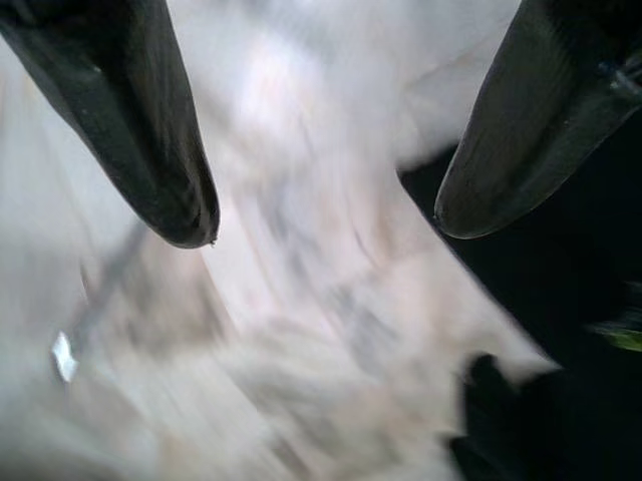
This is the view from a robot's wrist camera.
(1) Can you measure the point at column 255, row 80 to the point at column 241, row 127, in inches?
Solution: From the point at column 255, row 80 to the point at column 241, row 127 it is 3.5 in.
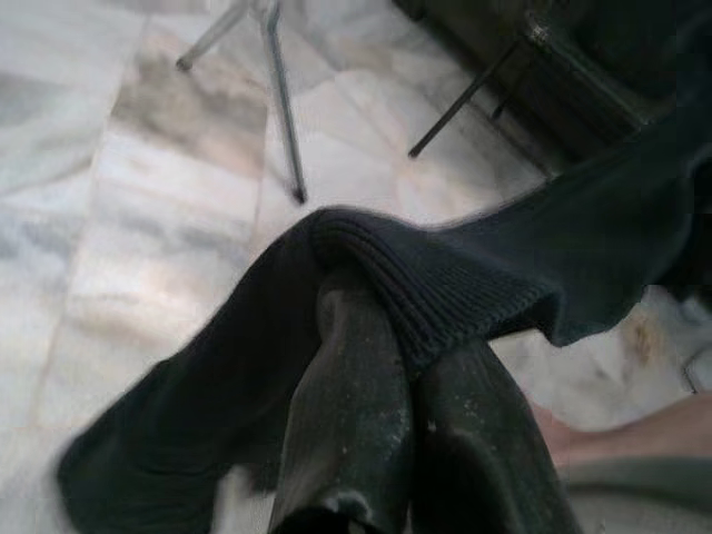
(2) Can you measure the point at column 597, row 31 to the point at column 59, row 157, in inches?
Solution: From the point at column 597, row 31 to the point at column 59, row 157 it is 40.1 in.
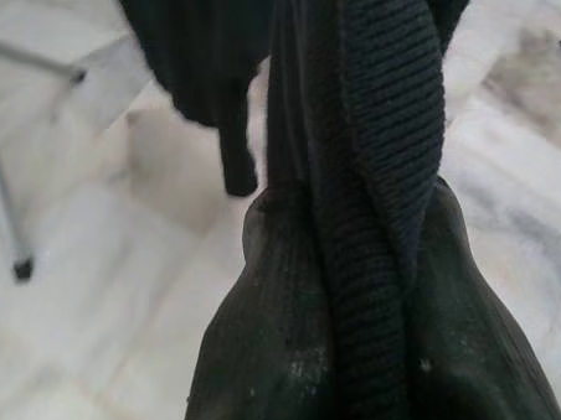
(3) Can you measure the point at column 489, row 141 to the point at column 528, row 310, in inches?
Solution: From the point at column 489, row 141 to the point at column 528, row 310 it is 12.5 in.
